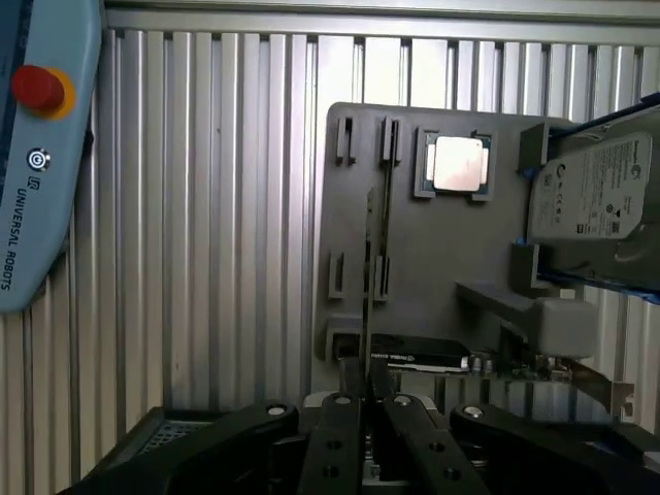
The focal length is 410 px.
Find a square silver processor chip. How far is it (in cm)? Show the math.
Position in the image: (457, 160)
Endpoints: (427, 162), (486, 166)
Apparent span = sqrt((486 - 427)**2 + (166 - 162)**2) = 59 px
Actual span ~ 4.8 cm
Depth = focal length * actual span / apparent span = 410 * 4.8 / 59 = 33.4 cm
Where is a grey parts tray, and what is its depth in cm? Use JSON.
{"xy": [443, 237], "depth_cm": 33.7}
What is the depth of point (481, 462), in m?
0.10
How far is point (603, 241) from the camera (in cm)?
24.5
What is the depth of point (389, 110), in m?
0.33
